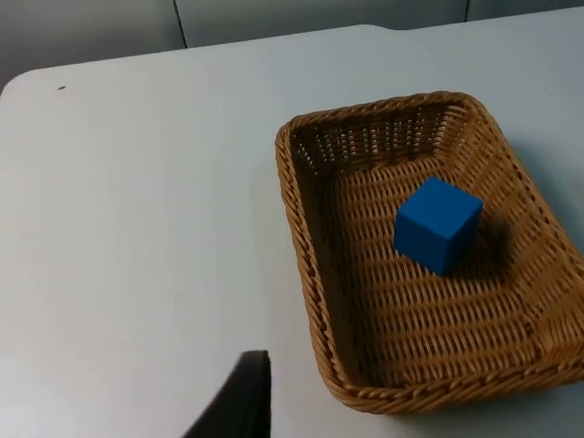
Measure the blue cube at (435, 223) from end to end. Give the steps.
Actual span ≈ 7.1 cm
Endpoints: (414, 261), (457, 187)
Span in pixels = √((457 - 414)² + (261 - 187)²) = 86 px
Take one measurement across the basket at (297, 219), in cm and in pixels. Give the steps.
Actual span ≈ 19.7 cm
Endpoints: (301, 275), (559, 224)
Span in pixels = √((559 - 301)² + (275 - 224)²) = 263 px
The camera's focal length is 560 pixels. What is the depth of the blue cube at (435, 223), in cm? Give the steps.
Depth = focal length × actual span / span in pixels = 560 × 7.1 / 86 = 46.2 cm
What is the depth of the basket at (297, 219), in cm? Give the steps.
Depth = focal length × actual span / span in pixels = 560 × 19.7 / 263 = 41.9 cm
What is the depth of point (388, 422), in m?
0.401
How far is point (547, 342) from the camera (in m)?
0.416
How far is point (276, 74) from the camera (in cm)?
70.4
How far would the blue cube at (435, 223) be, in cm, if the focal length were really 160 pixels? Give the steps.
Depth = focal length × actual span / span in pixels = 160 × 7.1 / 86 = 13.2 cm
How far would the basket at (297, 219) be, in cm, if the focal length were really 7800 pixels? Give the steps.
Depth = focal length × actual span / span in pixels = 7800 × 19.7 / 263 = 584.3 cm
